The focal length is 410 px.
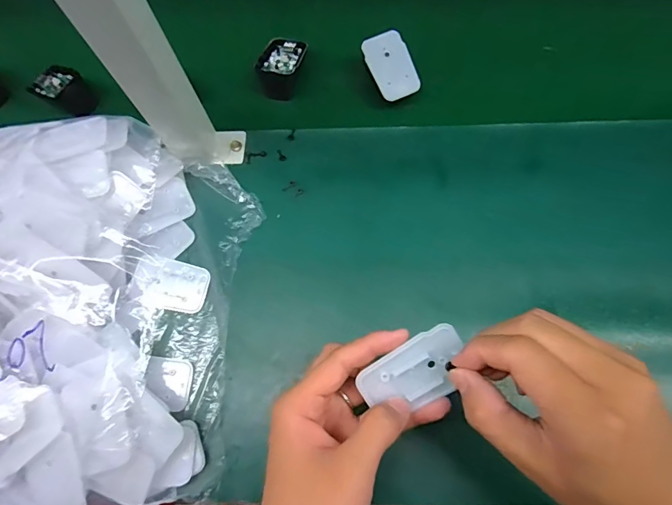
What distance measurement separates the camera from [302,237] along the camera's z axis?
0.394 m

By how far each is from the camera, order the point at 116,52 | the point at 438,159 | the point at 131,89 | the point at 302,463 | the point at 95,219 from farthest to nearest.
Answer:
the point at 438,159, the point at 95,219, the point at 131,89, the point at 116,52, the point at 302,463

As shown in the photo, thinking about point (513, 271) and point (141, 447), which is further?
point (513, 271)

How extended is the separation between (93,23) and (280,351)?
0.930 ft

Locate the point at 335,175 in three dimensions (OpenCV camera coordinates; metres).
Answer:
(0.000, -0.077, 0.412)

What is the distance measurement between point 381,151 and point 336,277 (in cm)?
13.4

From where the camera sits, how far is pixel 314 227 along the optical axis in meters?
0.397

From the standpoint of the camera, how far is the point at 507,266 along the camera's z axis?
1.254 feet

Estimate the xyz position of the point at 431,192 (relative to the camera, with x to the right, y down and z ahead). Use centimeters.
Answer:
(9.3, -5.9, 40.2)

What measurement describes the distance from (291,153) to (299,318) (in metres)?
0.169

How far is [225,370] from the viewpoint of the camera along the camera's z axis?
35.9 centimetres

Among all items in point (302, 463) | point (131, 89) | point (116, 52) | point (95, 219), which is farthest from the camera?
point (95, 219)

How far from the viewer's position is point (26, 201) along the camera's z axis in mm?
352

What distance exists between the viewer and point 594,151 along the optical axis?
1.328 ft

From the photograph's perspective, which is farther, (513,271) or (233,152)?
(233,152)

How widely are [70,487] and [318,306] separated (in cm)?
23.2

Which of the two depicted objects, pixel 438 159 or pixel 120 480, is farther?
pixel 438 159

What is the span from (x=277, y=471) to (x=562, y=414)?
0.155 metres

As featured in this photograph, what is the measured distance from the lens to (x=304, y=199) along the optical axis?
40.8cm

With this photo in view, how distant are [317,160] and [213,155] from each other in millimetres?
108

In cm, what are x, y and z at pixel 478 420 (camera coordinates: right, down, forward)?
(7.4, 8.7, 21.6)

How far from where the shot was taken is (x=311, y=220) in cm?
39.9

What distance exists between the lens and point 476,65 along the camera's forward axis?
2.410 ft
